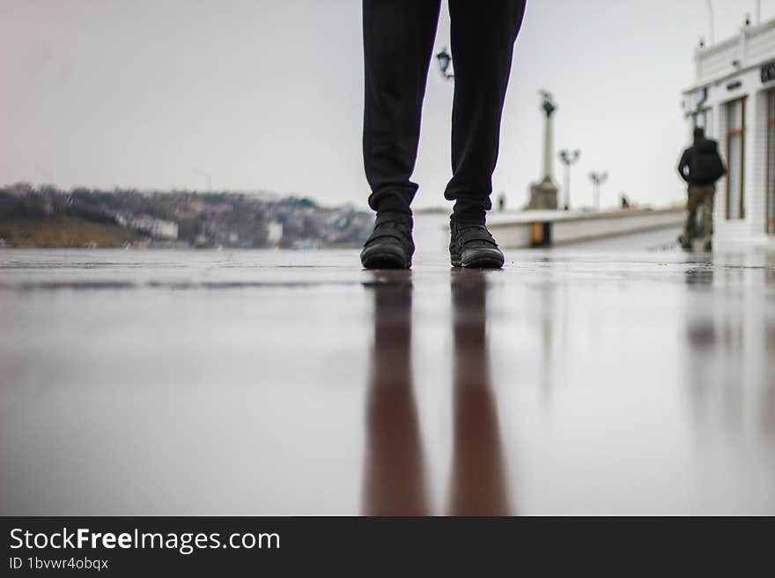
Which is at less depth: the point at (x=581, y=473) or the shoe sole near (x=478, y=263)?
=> the point at (x=581, y=473)
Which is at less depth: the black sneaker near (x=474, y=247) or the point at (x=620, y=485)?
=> the point at (x=620, y=485)
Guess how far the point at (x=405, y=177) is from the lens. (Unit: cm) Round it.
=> 244 centimetres
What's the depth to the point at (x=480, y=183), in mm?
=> 2587 millimetres
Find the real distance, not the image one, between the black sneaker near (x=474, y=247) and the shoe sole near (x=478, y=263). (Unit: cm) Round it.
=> 5 centimetres
